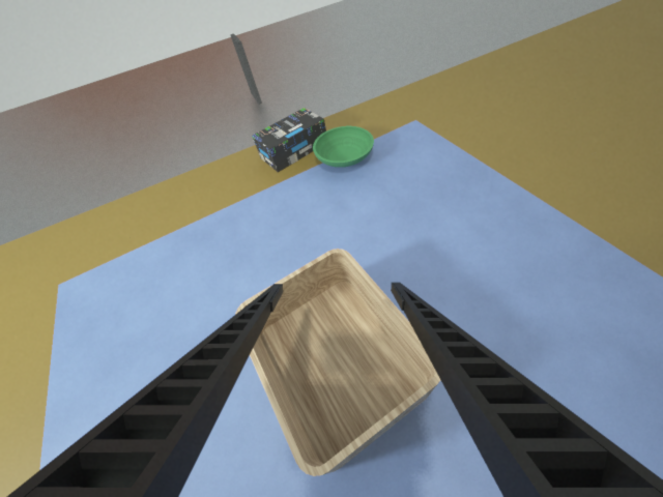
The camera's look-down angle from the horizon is 53 degrees.
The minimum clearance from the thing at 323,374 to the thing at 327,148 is 16.1 centimeters.
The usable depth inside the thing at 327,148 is 2.0 centimeters.
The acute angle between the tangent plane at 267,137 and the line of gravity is 90 degrees.
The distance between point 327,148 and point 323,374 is 31.1 centimeters.
